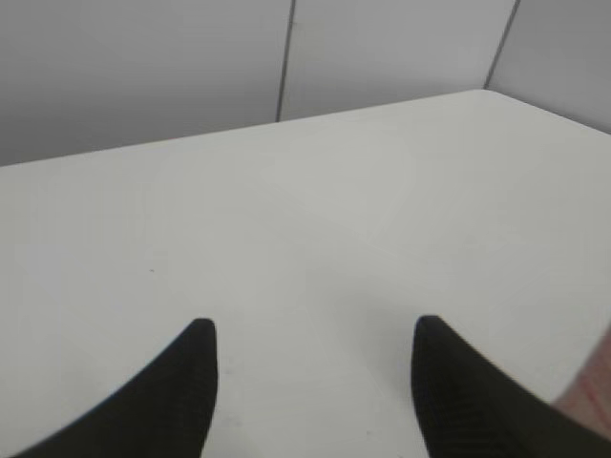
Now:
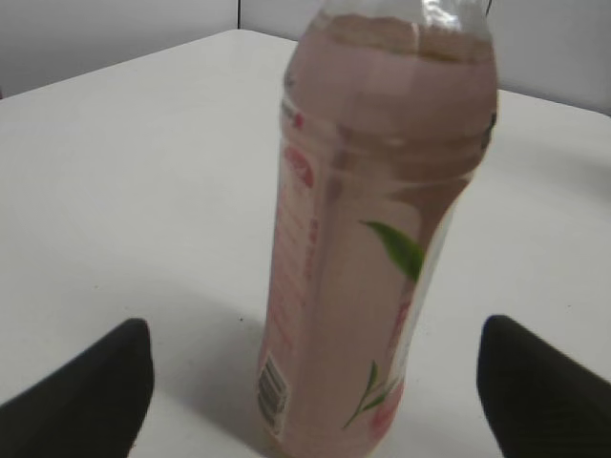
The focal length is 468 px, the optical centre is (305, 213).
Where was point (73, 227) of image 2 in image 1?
[322, 241]
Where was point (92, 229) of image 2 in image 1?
[336, 246]
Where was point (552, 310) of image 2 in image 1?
out of view
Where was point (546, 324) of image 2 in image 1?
out of view
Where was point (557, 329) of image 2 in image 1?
out of view
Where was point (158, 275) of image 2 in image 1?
[390, 305]
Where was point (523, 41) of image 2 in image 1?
out of view
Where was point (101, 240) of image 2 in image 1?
[343, 259]
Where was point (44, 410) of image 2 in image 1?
on the gripper
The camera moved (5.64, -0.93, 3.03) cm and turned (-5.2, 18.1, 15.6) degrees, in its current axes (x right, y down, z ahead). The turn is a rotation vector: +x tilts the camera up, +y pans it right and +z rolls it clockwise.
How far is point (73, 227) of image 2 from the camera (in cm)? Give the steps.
Same point in image 1: (322, 241)
Lens distortion: small
With the camera's turn undone = (322, 241) rotated by (5.2, -18.1, -15.6) degrees = (174, 214)
Parallax in x = 174 − 73 = 101 px
Pixels from centre = 174 − 305 = -131 px
Depth = (focal length × move right − pixels from centre × move ahead) ÷ parallax = (468 × 5.64 − (-131) × 3.03) ÷ 101 = (2639.52 − (-396.93)) ÷ 101 = 3036.45 ÷ 101 = 30.1 cm
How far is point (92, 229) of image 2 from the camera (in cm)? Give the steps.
Same point in image 1: (336, 246)
Lens distortion: small
With the camera's turn undone = (336, 246) rotated by (5.2, -18.1, -15.6) degrees = (190, 215)
Parallax in x = 190 − 92 = 98 px
Pixels from centre = 190 − 305 = -115 px
Depth = (focal length × move right − pixels from centre × move ahead) ÷ parallax = (468 × 5.64 − (-115) × 3.03) ÷ 98 = (2639.52 − (-348.45)) ÷ 98 = 2987.97 ÷ 98 = 30.5 cm
